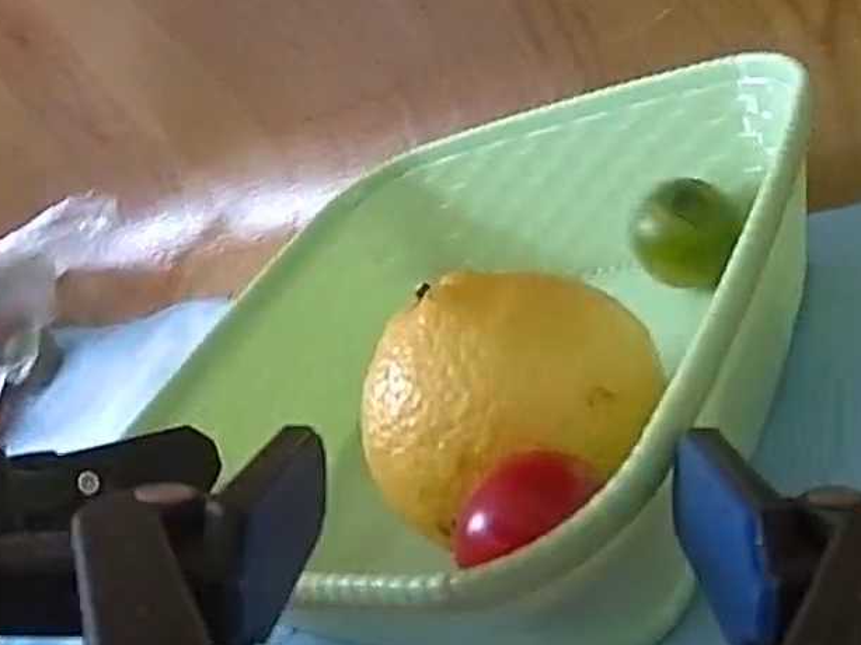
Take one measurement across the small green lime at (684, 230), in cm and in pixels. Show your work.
Physical size ≈ 2.9 cm
Endpoints: (658, 282), (709, 182)
Apparent size = √((709 − 658)² + (282 − 182)²) = 112 px
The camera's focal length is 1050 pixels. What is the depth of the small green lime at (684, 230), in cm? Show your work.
Depth = focal length × physical size ÷ apparent size = 1050 × 2.9 ÷ 112 = 27.2 cm
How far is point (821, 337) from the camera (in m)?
0.241
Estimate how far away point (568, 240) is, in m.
0.313
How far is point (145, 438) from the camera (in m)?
0.236
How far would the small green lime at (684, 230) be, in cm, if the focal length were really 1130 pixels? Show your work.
Depth = focal length × physical size ÷ apparent size = 1130 × 2.9 ÷ 112 = 29.3 cm
